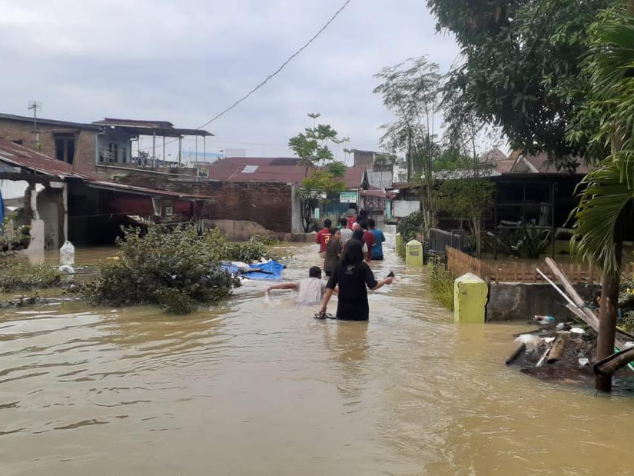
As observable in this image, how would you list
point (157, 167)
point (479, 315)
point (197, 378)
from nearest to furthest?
1. point (197, 378)
2. point (479, 315)
3. point (157, 167)

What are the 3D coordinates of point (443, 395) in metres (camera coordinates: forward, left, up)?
(6.02, -1.24, -1.54)

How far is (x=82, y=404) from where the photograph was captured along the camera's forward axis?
5.81 metres

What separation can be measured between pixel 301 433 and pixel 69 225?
900 inches

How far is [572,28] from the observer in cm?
1189

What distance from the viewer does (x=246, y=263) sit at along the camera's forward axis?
16799 millimetres

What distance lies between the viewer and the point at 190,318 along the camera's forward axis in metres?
10.1

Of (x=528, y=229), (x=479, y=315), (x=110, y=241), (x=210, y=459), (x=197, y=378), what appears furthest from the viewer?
(x=110, y=241)

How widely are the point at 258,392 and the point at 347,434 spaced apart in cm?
141

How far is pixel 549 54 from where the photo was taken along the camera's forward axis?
12.6m

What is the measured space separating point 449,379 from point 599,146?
7276 mm

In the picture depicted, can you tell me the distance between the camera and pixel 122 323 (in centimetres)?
960

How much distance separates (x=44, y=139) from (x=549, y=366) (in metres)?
34.0

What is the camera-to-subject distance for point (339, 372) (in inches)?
273

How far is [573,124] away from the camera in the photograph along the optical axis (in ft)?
40.5

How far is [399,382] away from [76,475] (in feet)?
10.9

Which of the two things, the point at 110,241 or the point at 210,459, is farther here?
the point at 110,241

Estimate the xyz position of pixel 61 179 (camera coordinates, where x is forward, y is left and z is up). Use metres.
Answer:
(21.48, 8.52, 1.96)

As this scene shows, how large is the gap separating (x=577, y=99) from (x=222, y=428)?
9.98 metres

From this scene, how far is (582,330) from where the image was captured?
7.66m

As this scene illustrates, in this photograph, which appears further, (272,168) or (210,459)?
(272,168)

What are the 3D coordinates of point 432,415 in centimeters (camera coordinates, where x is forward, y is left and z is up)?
(545, -102, -157)
